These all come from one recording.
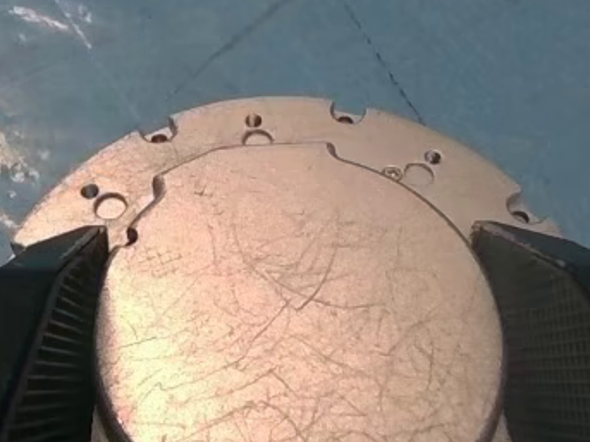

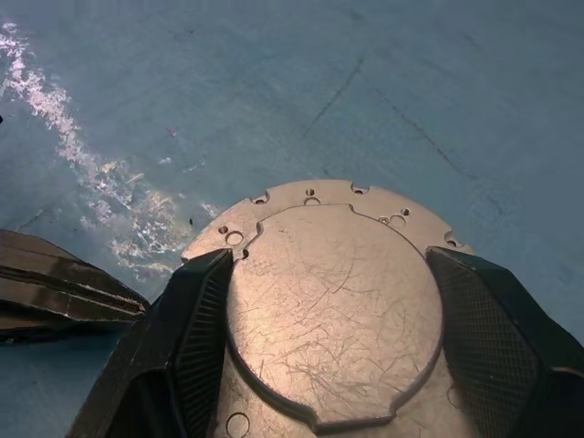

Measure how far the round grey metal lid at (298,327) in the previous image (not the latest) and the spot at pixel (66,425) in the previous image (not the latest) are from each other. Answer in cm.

3.2 cm

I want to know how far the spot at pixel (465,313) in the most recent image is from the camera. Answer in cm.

8.2 cm

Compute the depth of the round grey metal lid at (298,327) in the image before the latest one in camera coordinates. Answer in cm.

9.2 cm

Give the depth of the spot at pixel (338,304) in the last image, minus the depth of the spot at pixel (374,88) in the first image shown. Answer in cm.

-8.8 cm

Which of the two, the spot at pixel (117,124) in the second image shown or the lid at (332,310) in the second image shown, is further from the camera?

The spot at pixel (117,124) in the second image shown

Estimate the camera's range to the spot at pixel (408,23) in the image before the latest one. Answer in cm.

19.1 cm

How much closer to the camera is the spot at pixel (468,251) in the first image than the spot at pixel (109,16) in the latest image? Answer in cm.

15.7 cm

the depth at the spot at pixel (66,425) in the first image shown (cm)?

7.8 cm

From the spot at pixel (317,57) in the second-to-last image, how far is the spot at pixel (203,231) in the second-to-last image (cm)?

9.5 cm

